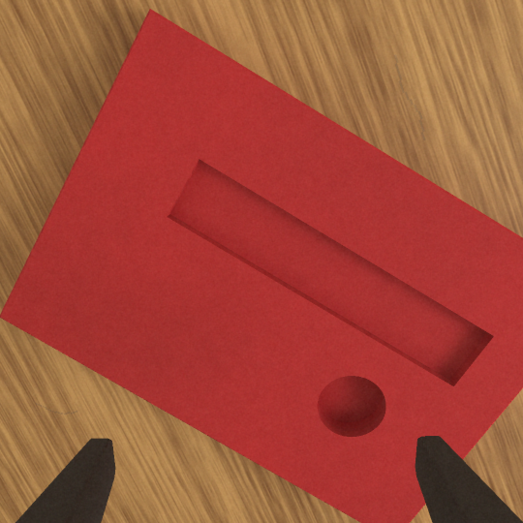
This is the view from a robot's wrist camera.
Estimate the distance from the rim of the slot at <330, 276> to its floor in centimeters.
0.4

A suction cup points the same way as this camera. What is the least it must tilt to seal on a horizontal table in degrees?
15

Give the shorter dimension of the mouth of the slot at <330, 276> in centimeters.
1.5

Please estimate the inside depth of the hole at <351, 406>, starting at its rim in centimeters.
0.7

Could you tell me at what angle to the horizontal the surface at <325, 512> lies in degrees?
0

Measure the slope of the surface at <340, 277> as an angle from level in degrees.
0

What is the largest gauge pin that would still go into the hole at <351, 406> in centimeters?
1.6

